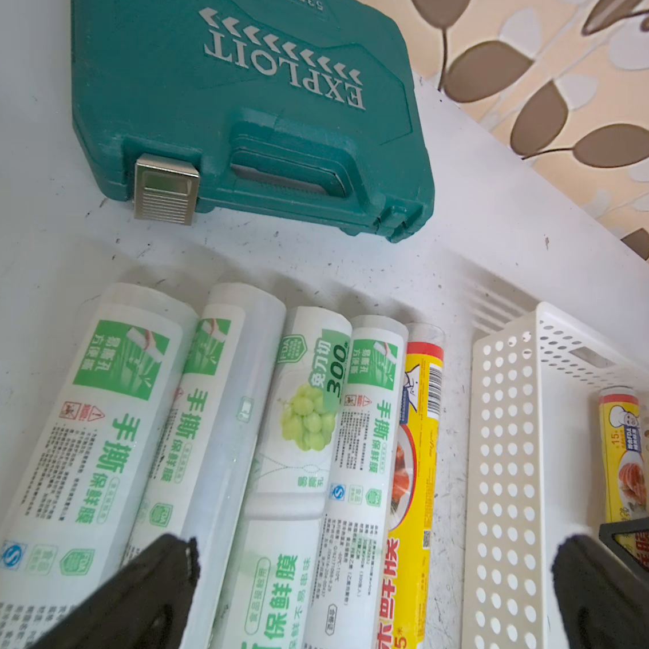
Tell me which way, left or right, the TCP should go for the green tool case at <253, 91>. left
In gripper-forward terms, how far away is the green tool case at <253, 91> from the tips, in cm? 22.5
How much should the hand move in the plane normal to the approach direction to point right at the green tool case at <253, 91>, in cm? left by 7.9 / up by 10.9
